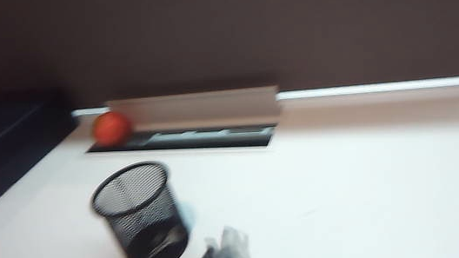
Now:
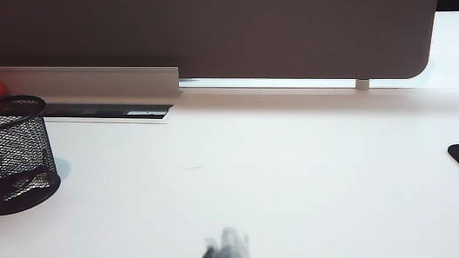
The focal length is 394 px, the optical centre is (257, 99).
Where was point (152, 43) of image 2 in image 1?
[248, 63]
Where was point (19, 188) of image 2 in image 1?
[158, 244]
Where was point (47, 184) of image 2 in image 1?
[179, 238]
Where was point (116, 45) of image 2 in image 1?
[215, 69]
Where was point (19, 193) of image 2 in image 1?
[159, 249]
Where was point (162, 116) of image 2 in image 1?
[267, 141]
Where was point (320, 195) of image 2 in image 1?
[444, 247]
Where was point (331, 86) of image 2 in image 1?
[443, 82]
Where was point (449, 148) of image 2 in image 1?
out of view
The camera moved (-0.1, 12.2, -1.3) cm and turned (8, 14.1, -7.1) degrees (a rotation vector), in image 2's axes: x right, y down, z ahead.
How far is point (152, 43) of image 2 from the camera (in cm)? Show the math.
Same point in image 1: (248, 63)
Lens distortion: small
Without the rotation = (248, 63) rotated by (-8, -14.1, 7.1) degrees = (150, 111)
Disparity in y = 111 − 43 = 68 px
Pixels from centre = 111 − 99 = 12 px
Depth = (focal length × move down − pixels from centre × move ahead) / disparity = (394 × 12.2 − 12 × (-1.3)) / 68 = (4806.8 − (-15.6)) / 68 = 4822.4 / 68 = 70.9 cm
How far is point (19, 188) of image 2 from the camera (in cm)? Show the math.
Same point in image 1: (158, 244)
Lens distortion: small
Without the rotation = (158, 244) rotated by (-8, -14.1, 7.1) degrees = (9, 308)
Disparity in y = 308 − 188 = 120 px
Pixels from centre = 308 − 99 = 209 px
Depth = (focal length × move down − pixels from centre × move ahead) / disparity = (394 × 12.2 − 209 × (-1.3)) / 120 = (4806.8 − (-271.7)) / 120 = 5078.5 / 120 = 42.3 cm
